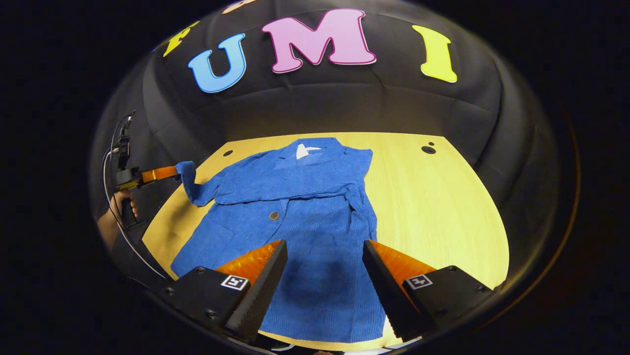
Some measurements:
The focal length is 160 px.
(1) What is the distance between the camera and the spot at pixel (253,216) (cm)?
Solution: 32.8 centimeters
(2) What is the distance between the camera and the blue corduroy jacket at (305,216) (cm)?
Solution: 30.7 centimeters
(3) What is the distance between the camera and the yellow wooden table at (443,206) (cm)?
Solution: 26.6 centimeters
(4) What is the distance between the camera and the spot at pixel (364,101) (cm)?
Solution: 48.5 centimeters
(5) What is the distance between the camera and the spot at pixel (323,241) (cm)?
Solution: 25.9 centimeters
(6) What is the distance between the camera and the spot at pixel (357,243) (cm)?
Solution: 24.2 centimeters
